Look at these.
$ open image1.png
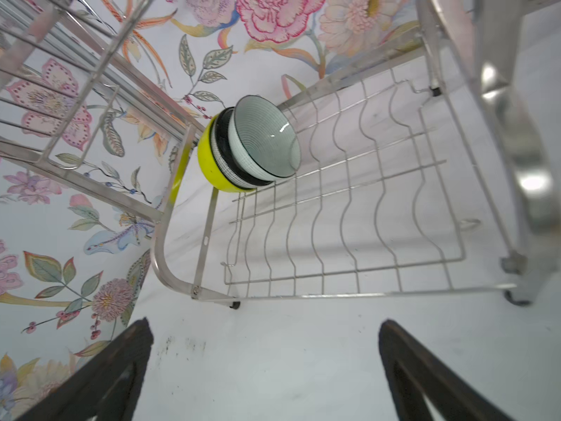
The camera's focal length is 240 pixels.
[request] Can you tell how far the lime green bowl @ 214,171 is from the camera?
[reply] About 11.6 inches
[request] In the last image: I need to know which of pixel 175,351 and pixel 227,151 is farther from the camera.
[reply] Pixel 175,351
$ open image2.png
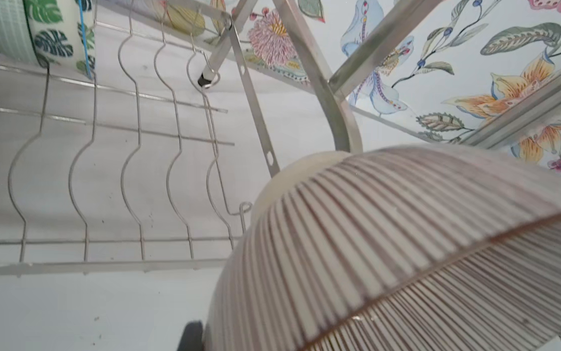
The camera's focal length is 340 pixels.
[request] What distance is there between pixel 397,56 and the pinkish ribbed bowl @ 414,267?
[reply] About 23.4 inches
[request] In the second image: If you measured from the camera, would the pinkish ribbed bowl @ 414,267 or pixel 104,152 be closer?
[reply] The pinkish ribbed bowl @ 414,267
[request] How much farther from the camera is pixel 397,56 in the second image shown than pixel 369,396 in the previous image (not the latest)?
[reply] 14.2 inches
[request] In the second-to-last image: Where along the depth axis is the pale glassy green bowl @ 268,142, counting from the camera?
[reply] About 12.6 inches
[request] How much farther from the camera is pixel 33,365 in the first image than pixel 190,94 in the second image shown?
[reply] 2.3 inches
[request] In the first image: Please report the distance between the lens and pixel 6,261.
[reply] About 16.0 inches
